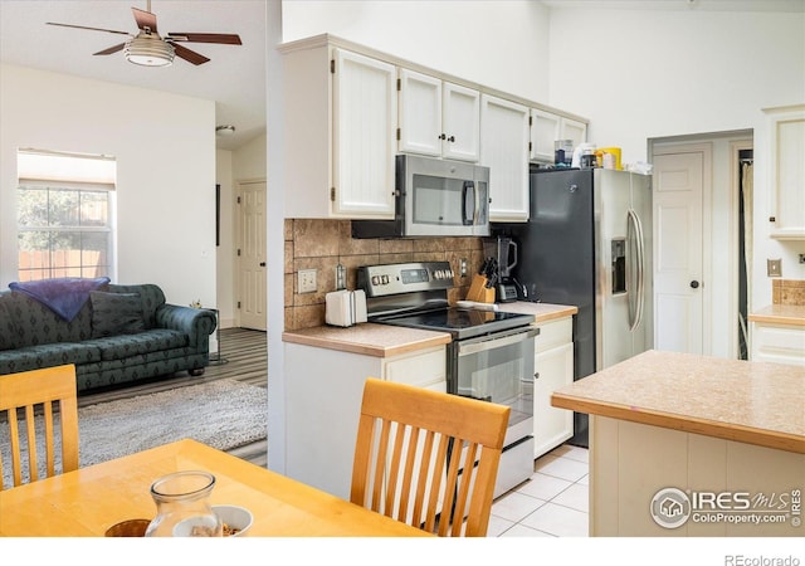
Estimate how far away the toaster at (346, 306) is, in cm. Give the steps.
Edge pixels: (325, 308), (367, 308)
Real span ≈ 20.1 cm
Span in pixels = 367 − 325 = 42 px
Focal length ≈ 620 px
Distance = focal length × real span / span in pixels = 620 × 20.1 / 42 = 296.7 cm
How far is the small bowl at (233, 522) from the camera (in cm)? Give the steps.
Edge pixels: (215, 514), (252, 514)
Real span ≈ 6.3 cm
Span in pixels = 252 − 215 = 37 px
Distance = focal length × real span / span in pixels = 620 × 6.3 / 37 = 105.6 cm
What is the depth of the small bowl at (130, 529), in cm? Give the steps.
Edge pixels: (107, 529), (147, 528)
Real span ≈ 7.0 cm
Span in pixels = √((147 − 107)² + (529 − 528)²) = 40 px
Distance = focal length × real span / span in pixels = 620 × 7.0 / 40 = 108.5 cm
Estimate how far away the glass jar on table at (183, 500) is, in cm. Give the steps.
Edge pixels: (144, 533), (223, 533)
Real span ≈ 11.1 cm
Span in pixels = 223 − 144 = 79 px
Distance = focal length × real span / span in pixels = 620 × 11.1 / 79 = 87.1 cm
